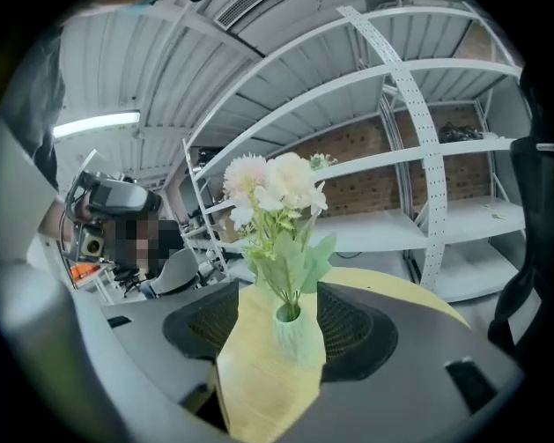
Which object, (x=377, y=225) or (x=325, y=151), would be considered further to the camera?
(x=325, y=151)

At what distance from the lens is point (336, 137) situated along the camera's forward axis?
1064mm

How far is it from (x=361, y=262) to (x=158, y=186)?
6.341m

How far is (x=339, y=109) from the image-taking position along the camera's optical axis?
700 mm

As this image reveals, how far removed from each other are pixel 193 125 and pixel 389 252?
12.410ft

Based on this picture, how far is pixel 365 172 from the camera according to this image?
1.033 metres

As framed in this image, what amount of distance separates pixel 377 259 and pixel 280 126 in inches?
53.67

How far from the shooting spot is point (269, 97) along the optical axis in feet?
3.160

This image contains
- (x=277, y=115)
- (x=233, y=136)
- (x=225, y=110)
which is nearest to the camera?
(x=277, y=115)

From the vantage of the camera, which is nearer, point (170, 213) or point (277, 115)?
point (277, 115)

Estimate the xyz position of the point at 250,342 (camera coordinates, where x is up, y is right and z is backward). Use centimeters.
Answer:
(-24.9, -5.4, -21.7)

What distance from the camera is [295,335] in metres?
0.126

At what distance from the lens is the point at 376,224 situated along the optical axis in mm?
806

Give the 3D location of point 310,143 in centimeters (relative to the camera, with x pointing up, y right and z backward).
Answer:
(77.8, 33.7, -120.8)

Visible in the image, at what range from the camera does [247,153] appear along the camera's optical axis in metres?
1.183

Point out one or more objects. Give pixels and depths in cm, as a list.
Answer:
- small light-green vase (298, 336): 12.7 cm

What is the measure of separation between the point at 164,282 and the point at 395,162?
5.009 ft

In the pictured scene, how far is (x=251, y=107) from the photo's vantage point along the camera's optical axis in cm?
105.1
